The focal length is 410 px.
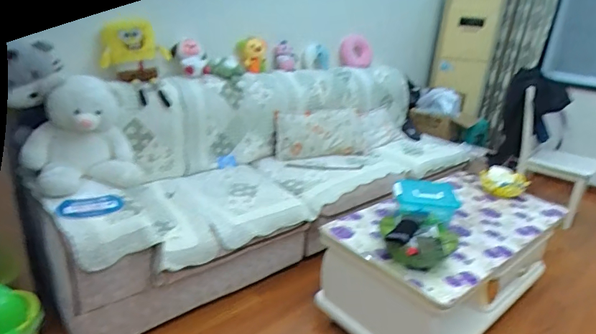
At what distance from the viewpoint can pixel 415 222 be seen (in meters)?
1.572

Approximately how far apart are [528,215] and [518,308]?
48.3cm

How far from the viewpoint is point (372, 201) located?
7.566 feet

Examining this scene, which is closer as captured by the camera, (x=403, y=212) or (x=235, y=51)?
(x=403, y=212)

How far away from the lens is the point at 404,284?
1482 millimetres

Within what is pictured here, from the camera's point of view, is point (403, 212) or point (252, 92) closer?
point (403, 212)

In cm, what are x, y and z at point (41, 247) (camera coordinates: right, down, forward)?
(-95.7, 30.1, 151.8)

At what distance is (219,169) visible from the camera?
222.6cm

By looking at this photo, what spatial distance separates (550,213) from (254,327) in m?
1.663

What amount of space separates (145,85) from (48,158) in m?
0.507

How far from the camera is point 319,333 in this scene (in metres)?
1.784

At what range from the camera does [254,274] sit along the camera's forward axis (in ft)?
6.453

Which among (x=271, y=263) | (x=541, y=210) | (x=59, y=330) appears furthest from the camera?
(x=541, y=210)

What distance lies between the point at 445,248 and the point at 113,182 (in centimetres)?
136.7

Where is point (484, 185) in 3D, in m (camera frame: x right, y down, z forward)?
(1.049, 0.103, 2.292)

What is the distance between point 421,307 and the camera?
146.5 centimetres

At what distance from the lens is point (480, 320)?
1.815 metres

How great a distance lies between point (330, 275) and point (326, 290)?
116 millimetres

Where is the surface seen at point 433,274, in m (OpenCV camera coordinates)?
(0.503, 0.402, 1.514)

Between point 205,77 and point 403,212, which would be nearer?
point 403,212

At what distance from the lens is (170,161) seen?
6.566 feet

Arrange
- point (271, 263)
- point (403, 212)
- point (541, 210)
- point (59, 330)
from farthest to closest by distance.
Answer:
point (541, 210) > point (271, 263) > point (403, 212) > point (59, 330)

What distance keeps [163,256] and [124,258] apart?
0.436ft
